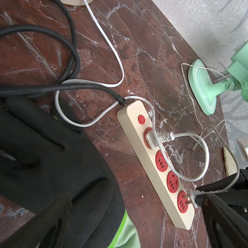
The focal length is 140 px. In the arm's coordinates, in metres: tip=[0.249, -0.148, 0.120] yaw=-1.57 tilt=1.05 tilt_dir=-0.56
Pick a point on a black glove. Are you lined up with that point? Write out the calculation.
Black glove: at (34, 150)
Spot straight below the gripper: (77, 192)
Error right in the image ≈ -0.052 m
Error up in the image ≈ 0.039 m
Image right, in the arm's axes = (cos(yaw), sin(yaw)) = (cos(-1.57), sin(-1.57)) = (0.001, -1.000)
Image up, in the arm's axes = (-sin(yaw), cos(yaw)) = (1.000, 0.001)
Move = error right · image right + error up · image up = -0.052 · (0.001, -1.000) + 0.039 · (1.000, 0.001) = (0.039, 0.052) m
New position = tip + move = (0.249, -0.148) + (0.039, 0.052) = (0.288, -0.096) m
Distance to move = √(0.039² + 0.052²) = 0.065 m
Lined up (within 0.02 m)? 0.065 ≥ 0.02, so no
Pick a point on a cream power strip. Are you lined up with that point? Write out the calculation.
Cream power strip: at (131, 129)
Spot straight below the gripper: (77, 192)
Error right in the image ≈ 0.073 m
Error up in the image ≈ 0.086 m
Image right, in the arm's axes = (cos(yaw), sin(yaw)) = (cos(-1.57), sin(-1.57)) = (0.001, -1.000)
Image up, in the arm's axes = (-sin(yaw), cos(yaw)) = (1.000, 0.001)
Move = error right · image right + error up · image up = 0.073 · (0.001, -1.000) + 0.086 · (1.000, 0.001) = (0.086, -0.073) m
New position = tip + move = (0.249, -0.148) + (0.086, -0.073) = (0.335, -0.221) m
Distance to move = √(0.086² + (-0.073)²) = 0.113 m
Lined up (within 0.02 m)? 0.113 ≥ 0.02, so no
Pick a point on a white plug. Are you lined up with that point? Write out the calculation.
White plug: at (153, 138)
Spot straight below the gripper: (77, 192)
Error right in the image ≈ 0.098 m
Error up in the image ≈ 0.072 m
Image right, in the arm's axes = (cos(yaw), sin(yaw)) = (cos(-1.57), sin(-1.57)) = (0.001, -1.000)
Image up, in the arm's axes = (-sin(yaw), cos(yaw)) = (1.000, 0.001)
Move = error right · image right + error up · image up = 0.098 · (0.001, -1.000) + 0.072 · (1.000, 0.001) = (0.072, -0.098) m
New position = tip + move = (0.249, -0.148) + (0.072, -0.098) = (0.321, -0.246) m
Distance to move = √(0.072² + (-0.098)²) = 0.122 m
Lined up (within 0.02 m)? 0.122 ≥ 0.02, so no
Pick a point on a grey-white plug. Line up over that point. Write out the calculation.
Grey-white plug: at (193, 194)
Spot straight below the gripper: (77, 192)
Error right in the image ≈ 0.176 m
Error up in the image ≈ -0.010 m
Image right, in the arm's axes = (cos(yaw), sin(yaw)) = (cos(-1.57), sin(-1.57)) = (0.001, -1.000)
Image up, in the arm's axes = (-sin(yaw), cos(yaw)) = (1.000, 0.001)
Move = error right · image right + error up · image up = 0.176 · (0.001, -1.000) + (-0.010) · (1.000, 0.001) = (-0.010, -0.176) m
New position = tip + move = (0.249, -0.148) + (-0.010, -0.176) = (0.239, -0.324) m
Distance to move = √((-0.010)² + (-0.176)²) = 0.176 m
Lined up already (within 0.02 m)? 0.176 ≥ 0.02, so no
